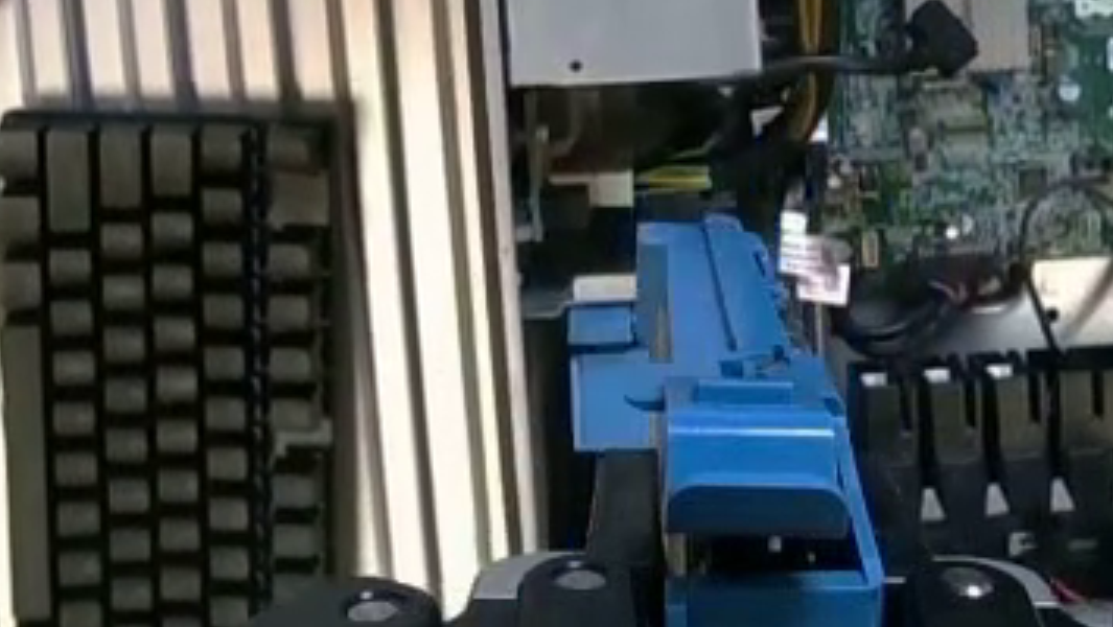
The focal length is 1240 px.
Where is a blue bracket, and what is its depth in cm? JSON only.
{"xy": [735, 490], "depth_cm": 11.7}
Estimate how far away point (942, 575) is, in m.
0.113
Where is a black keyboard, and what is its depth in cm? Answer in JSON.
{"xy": [164, 242], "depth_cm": 44.6}
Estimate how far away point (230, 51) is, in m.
0.476
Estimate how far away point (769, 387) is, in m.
0.138
